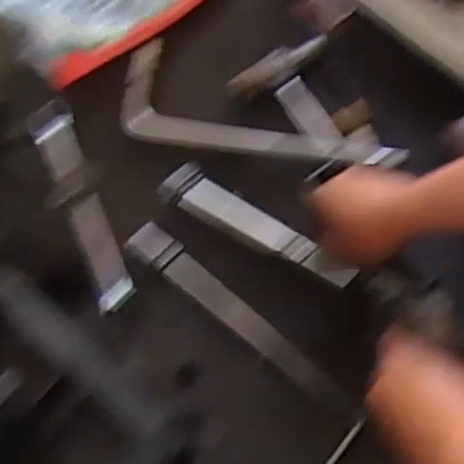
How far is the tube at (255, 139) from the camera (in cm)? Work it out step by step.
Edges: (135, 50), (392, 166)
Actual span ≈ 30.6 cm
Span in pixels = √((392 − 135)² + (166 − 50)²) = 282 px
Focal length ≈ 600 px
Distance from the camera = focal length × actual span / span in pixels = 600 × 30.6 / 282 = 65.1 cm
